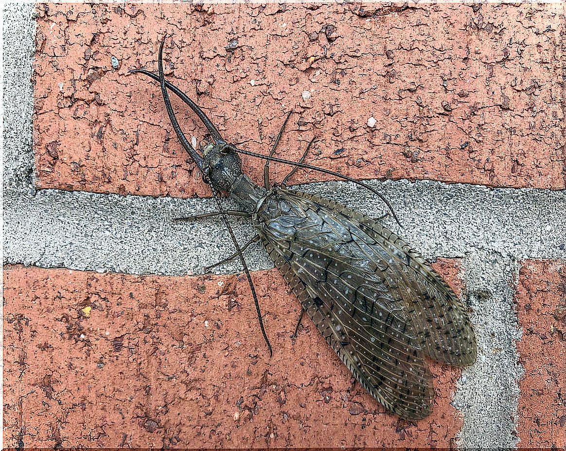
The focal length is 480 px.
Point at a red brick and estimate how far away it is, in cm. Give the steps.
Location: (184, 366)
Edge pixels: (4, 342), (459, 413)
Size in the image = sqrt((459 - 4)^2 + (413 - 342)^2) = 461 px
Physical size: about 9.6 cm
Distance from the camera = focal length * physical size / size in the image = 480 * 9.6 / 461 = 10.0 cm
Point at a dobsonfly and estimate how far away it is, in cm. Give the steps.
Location: (343, 272)
Edge pixels: (139, 71), (433, 397)
Size in the image = sqrt((433 - 139)^2 + (397 - 71)^2) = 439 px
Physical size: about 9.6 cm
Distance from the camera = focal length * physical size / size in the image = 480 * 9.6 / 439 = 10.5 cm
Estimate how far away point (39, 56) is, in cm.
10.0
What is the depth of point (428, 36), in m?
0.102
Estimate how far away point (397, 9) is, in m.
0.102
